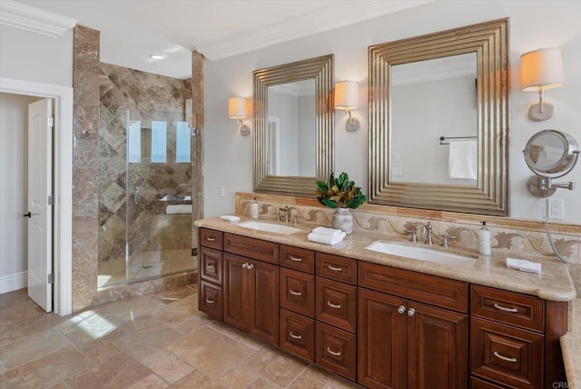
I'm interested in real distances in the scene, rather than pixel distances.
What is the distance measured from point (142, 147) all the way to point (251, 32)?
2.15 m

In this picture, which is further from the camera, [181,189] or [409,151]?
[181,189]

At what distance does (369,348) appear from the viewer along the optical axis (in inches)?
76.6

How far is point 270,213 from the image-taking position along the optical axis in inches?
123

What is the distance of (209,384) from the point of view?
6.95 ft

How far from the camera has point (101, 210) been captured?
4.31 meters

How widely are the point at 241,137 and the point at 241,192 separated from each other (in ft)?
1.88

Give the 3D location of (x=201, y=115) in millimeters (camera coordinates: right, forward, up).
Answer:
(-1022, 3697, 907)

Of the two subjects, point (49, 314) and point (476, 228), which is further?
point (49, 314)

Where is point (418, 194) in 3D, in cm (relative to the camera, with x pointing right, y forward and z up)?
(92, 229, 0)

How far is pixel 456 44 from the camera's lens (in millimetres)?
2113

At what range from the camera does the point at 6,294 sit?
3514 mm

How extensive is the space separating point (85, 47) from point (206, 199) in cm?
189

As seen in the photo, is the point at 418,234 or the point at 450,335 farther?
the point at 418,234

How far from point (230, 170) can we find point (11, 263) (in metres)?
2.74

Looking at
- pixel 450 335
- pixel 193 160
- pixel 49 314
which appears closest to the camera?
pixel 450 335

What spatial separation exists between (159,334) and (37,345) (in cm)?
91

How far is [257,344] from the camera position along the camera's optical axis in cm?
260

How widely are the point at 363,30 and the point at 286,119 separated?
97cm

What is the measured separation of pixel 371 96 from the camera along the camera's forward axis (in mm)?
2457

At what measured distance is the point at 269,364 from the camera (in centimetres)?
234

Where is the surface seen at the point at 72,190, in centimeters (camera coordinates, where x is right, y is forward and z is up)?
(-209, 306, 4)

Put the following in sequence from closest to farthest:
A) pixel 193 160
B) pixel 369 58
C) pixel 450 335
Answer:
pixel 450 335, pixel 369 58, pixel 193 160
